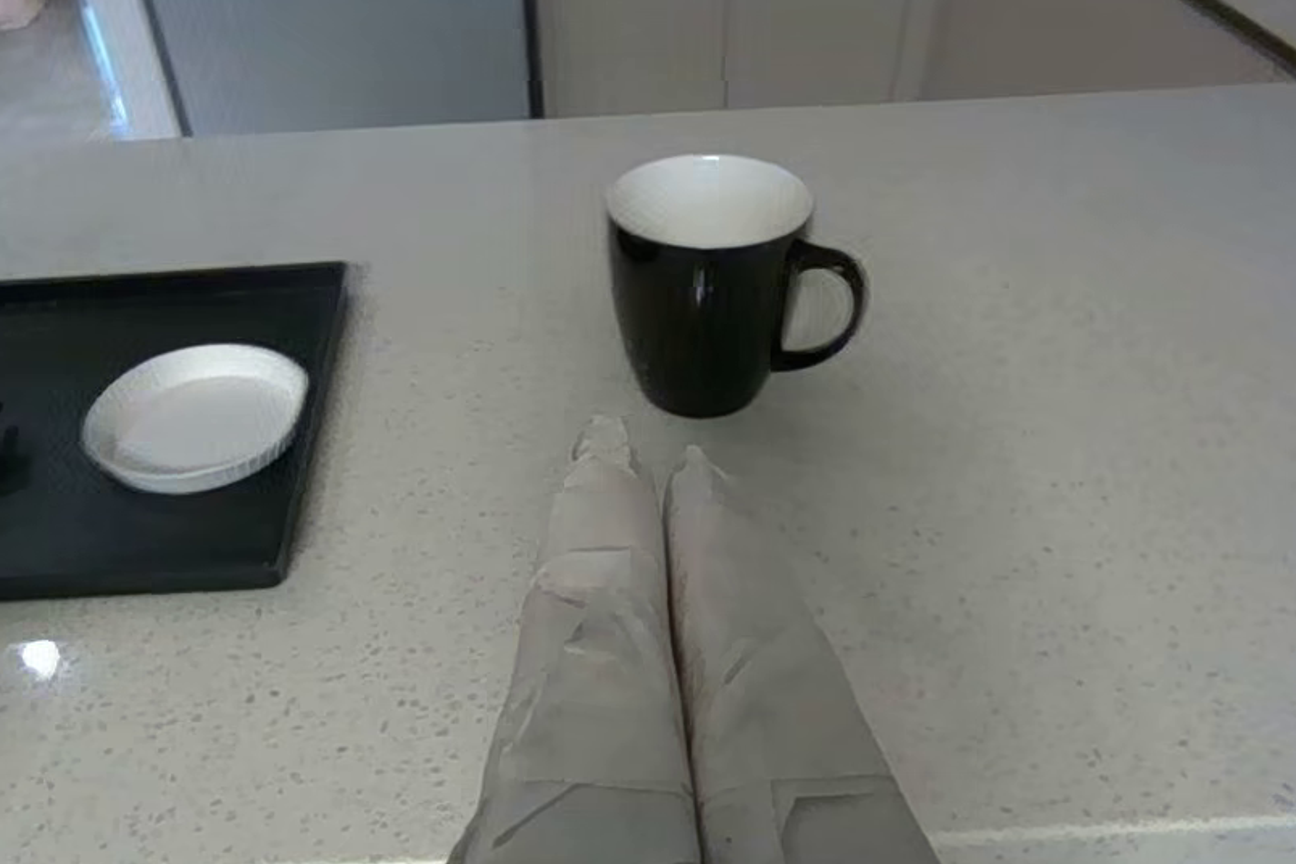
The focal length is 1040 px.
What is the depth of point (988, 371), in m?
0.497
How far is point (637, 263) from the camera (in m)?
0.437
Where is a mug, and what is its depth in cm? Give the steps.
Location: (697, 334)
Endpoints: (655, 161), (775, 370)
Apparent span = sqrt((775 - 655)^2 + (370 - 161)^2) = 241 px
Real span ≈ 10.9 cm
Distance from the camera = focal length * real span / apparent span = 1040 * 10.9 / 241 = 47.0 cm
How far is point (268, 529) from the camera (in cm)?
43.3
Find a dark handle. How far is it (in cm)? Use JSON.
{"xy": [803, 261], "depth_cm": 44.2}
